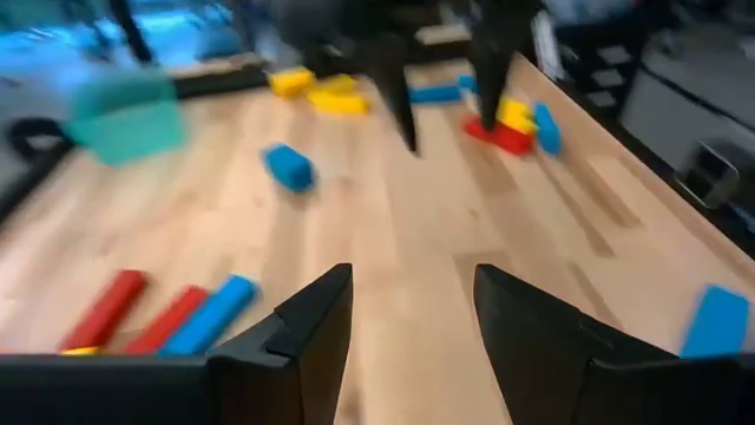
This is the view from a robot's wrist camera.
After a forward step of 20 cm, would the gripper's fingertips sit beyond the blue block near column 195, row 337? Format: JSON -> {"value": true}
right or left: gripper position relative to the blue block near column 195, row 337 in the photo? Format: JSON -> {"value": "right"}
Is the red block near column 92, row 332 within 10 cm of the gripper's fingertips in a straight line? Format: JSON -> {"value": false}
